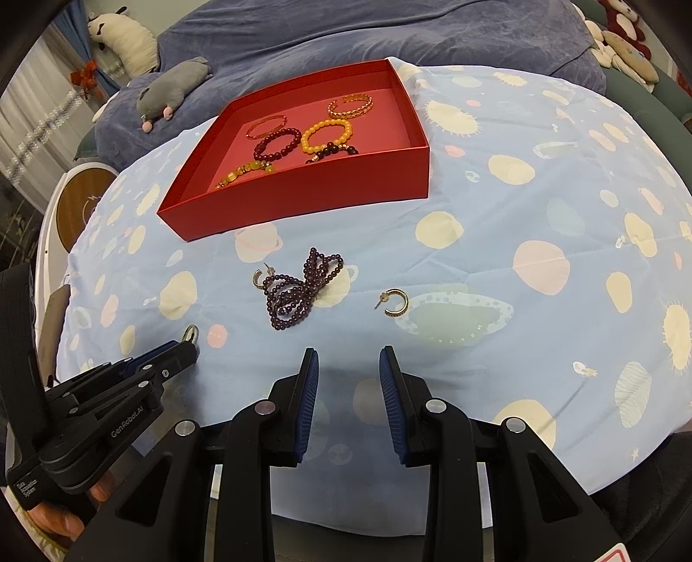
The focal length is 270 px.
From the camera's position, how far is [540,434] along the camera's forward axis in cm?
10.7

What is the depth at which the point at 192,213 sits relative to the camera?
0.668ft

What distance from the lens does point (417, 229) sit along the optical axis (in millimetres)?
185

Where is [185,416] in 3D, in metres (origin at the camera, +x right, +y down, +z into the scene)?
(-0.124, 0.096, 0.161)

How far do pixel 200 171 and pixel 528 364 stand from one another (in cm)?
35.8

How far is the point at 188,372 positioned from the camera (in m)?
0.177

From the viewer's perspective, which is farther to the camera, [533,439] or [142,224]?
[142,224]

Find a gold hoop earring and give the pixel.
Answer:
[396,301]

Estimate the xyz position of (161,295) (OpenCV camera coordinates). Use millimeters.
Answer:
(-184, 5, 219)

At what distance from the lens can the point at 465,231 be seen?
176 mm

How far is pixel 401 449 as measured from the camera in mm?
70

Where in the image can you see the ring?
[191, 334]

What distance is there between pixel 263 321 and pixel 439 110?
27.6 centimetres

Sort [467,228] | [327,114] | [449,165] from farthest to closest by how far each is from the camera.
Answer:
[327,114]
[449,165]
[467,228]

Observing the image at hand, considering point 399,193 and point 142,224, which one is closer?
point 399,193

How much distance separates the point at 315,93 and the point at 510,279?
0.347 metres

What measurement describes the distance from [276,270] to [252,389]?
0.088m

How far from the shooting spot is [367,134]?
249 millimetres

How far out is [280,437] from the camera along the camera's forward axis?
0.230 ft
